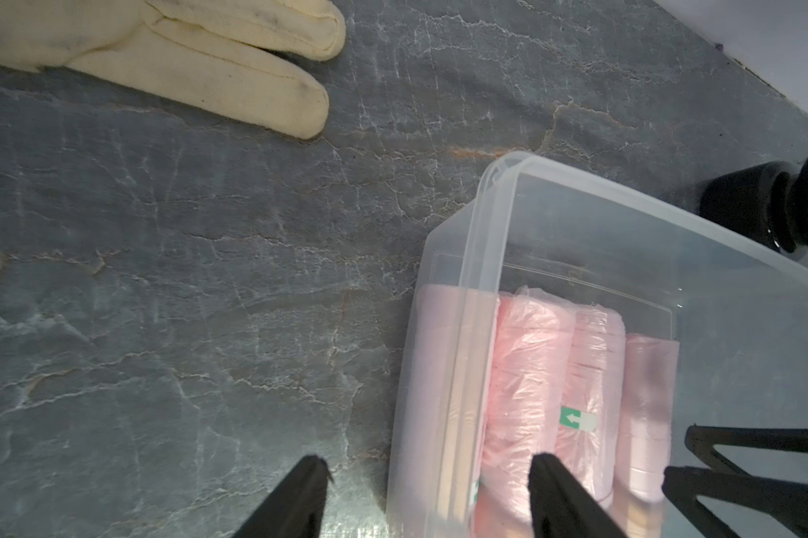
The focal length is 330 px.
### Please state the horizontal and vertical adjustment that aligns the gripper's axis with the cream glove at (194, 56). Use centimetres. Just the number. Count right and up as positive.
[-10.6, 11.0]

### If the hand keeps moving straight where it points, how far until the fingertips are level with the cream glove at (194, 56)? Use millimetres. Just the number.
119

